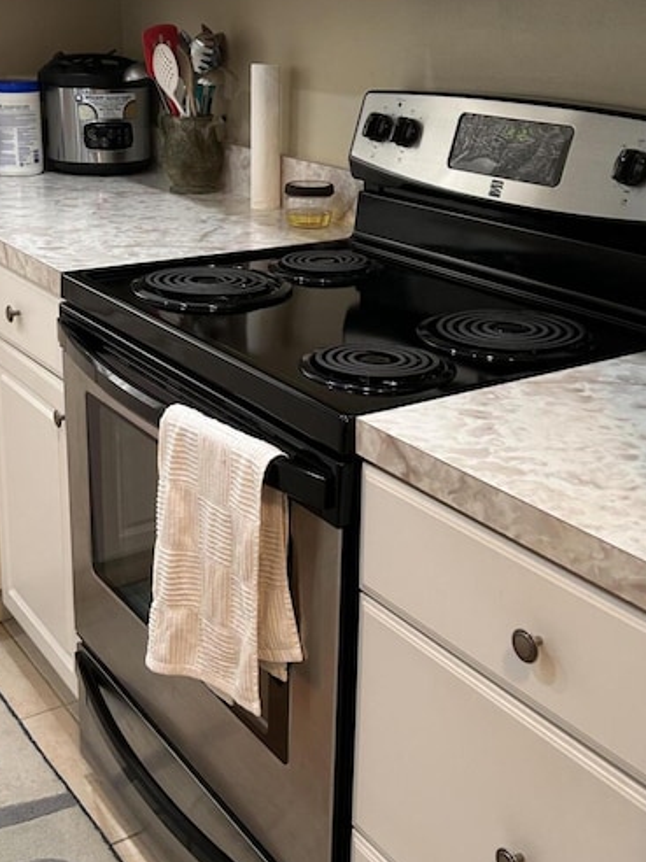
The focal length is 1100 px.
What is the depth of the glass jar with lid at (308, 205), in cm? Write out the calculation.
Edges: (283, 205), (334, 205)
Real size ~ 9.3 cm
Apparent size = 334 - 283 = 51 px
Depth = focal length * real size / apparent size = 1100 * 9.3 / 51 = 200.6 cm
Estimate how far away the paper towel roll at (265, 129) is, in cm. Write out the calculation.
Edges: (265, 63), (265, 213)
Real size ~ 29.5 cm
Apparent size = 213 - 63 = 150 px
Depth = focal length * real size / apparent size = 1100 * 29.5 / 150 = 216.3 cm
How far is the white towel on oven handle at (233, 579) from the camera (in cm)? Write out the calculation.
Edges: (235, 429), (221, 700)
Real size ~ 31.2 cm
Apparent size = sqrt((235 - 221)**2 + (700 - 429)**2) = 271 px
Depth = focal length * real size / apparent size = 1100 * 31.2 / 271 = 126.6 cm
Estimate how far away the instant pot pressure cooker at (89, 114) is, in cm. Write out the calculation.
Edges: (96, 52), (96, 175)
Real size ~ 28.8 cm
Apparent size = 175 - 52 = 123 px
Depth = focal length * real size / apparent size = 1100 * 28.8 / 123 = 257.6 cm
